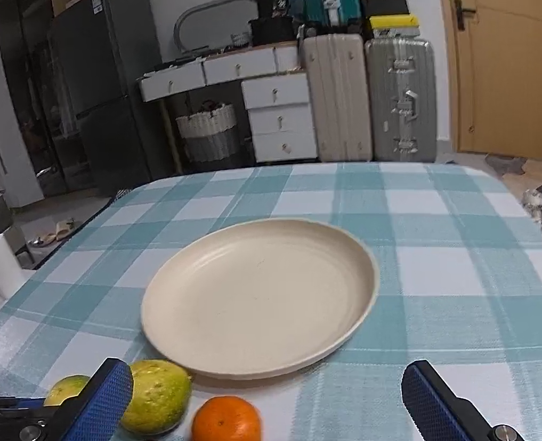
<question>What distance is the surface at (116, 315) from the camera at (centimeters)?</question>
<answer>28.6 cm</answer>
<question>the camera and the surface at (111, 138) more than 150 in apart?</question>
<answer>no</answer>
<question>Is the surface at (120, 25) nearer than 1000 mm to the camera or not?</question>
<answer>no</answer>
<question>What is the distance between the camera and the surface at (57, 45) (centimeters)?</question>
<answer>166.1 cm</answer>
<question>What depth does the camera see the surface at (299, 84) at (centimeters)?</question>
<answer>158.2 cm</answer>
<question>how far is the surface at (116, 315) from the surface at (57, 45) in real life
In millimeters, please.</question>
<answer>2319 mm</answer>
